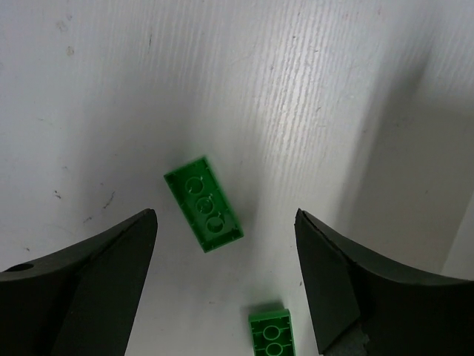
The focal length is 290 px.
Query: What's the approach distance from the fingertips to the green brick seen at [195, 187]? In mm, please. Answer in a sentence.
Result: In the gripper's forward direction, the gap from the tips to the green brick seen at [195, 187] measures 45 millimetres.
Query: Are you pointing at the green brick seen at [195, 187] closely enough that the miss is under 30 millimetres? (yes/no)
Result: No.
